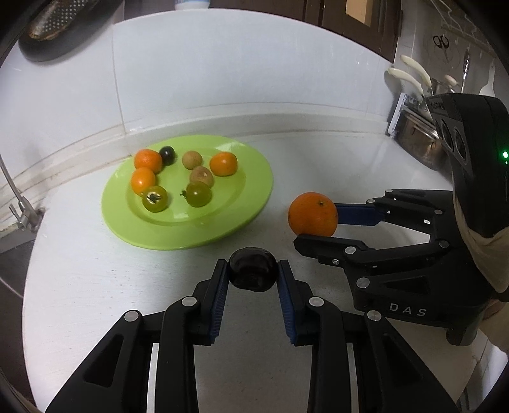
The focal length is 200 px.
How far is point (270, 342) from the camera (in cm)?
12.5
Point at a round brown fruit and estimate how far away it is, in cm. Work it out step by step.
Location: (191, 159)
Edges: (182, 164), (200, 154)
Span in the image = sqrt((200 - 182)^2 + (164 - 154)^2) = 21 px
Actual span: about 2.7 cm
Distance = focal length * actual span / span in the image = 200 * 2.7 / 21 = 25.7 cm
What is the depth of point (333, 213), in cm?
14.2
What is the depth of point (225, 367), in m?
0.109
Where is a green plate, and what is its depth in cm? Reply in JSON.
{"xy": [239, 195], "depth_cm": 21.7}
